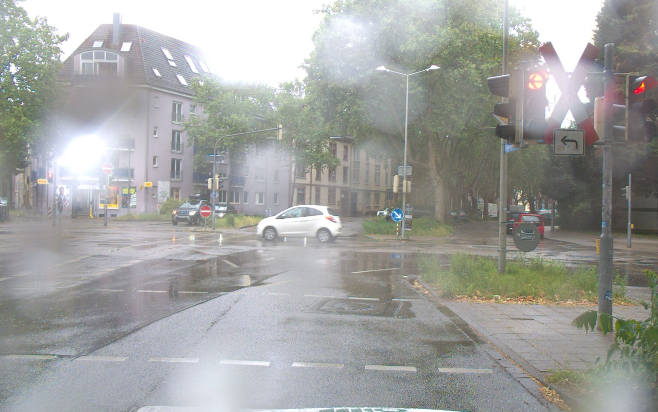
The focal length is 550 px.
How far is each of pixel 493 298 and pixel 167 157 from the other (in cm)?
5005

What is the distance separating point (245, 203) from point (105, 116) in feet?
62.9

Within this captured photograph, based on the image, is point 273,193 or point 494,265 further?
point 273,193

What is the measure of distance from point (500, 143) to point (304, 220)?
1593 cm

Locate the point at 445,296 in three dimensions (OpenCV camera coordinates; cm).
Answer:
(188, 151, 938)

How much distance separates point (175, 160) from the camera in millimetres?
56058

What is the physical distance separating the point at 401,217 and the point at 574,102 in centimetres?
2074

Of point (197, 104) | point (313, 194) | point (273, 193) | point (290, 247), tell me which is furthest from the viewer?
point (313, 194)

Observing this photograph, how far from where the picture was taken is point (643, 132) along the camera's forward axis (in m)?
6.87

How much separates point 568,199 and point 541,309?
37135 millimetres

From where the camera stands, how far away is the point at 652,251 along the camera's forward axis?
22.4ft

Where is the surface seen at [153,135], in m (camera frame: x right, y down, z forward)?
(-17.50, -6.13, 53.36)

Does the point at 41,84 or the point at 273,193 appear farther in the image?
the point at 273,193

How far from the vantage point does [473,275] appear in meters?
10.5

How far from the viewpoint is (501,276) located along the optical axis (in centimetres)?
1048

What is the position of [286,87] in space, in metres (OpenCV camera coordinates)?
(-5.50, -12.61, 63.70)

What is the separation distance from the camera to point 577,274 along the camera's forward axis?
33.0ft

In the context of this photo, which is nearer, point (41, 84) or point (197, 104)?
point (41, 84)

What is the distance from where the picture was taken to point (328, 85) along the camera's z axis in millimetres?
37331

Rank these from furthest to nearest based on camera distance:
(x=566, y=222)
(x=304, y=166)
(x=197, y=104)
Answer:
1. (x=304, y=166)
2. (x=197, y=104)
3. (x=566, y=222)

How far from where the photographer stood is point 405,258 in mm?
27564

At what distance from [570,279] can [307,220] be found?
13.5 meters

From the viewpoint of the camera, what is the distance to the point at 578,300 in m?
9.15
